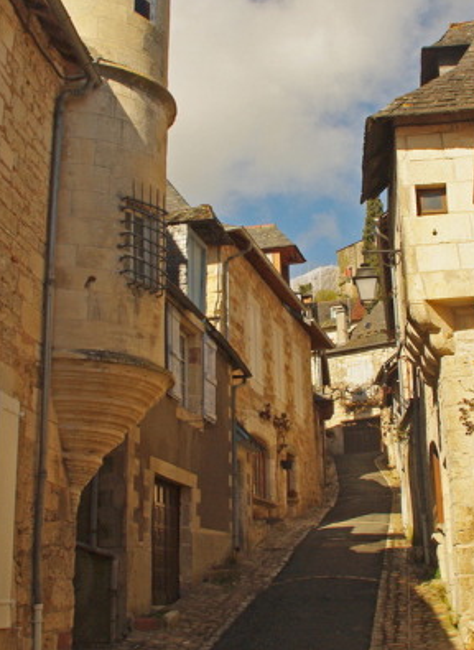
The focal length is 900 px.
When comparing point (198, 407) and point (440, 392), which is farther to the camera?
point (198, 407)

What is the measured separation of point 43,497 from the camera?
7485mm

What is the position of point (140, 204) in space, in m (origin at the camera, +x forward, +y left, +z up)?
(8.78, 0.94, 1.17)

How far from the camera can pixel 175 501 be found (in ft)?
42.6

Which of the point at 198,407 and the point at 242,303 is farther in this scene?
the point at 242,303

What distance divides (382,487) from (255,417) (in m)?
9.10

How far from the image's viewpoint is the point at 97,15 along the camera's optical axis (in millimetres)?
9135

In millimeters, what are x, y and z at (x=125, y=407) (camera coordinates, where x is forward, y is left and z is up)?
(8327, 1012, -747)

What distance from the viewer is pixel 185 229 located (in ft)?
50.4

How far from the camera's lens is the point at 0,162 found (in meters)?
7.29

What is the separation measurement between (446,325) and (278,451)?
10.5 meters

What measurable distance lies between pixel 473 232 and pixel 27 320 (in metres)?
5.06

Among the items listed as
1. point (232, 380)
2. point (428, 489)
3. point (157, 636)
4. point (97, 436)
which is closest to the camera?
point (97, 436)

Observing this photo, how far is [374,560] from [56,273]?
853 cm

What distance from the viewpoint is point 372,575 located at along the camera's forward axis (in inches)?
524

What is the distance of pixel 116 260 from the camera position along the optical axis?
8.48 metres

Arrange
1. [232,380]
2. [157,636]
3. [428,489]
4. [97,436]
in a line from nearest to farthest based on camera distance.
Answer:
1. [97,436]
2. [157,636]
3. [428,489]
4. [232,380]

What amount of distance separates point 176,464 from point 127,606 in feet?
8.86

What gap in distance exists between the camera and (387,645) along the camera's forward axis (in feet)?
31.6

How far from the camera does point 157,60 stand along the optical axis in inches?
377

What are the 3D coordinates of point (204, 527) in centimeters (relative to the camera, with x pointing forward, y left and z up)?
(1381, 48, -305)

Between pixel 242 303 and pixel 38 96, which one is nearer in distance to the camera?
pixel 38 96

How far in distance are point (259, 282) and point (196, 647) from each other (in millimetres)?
10716
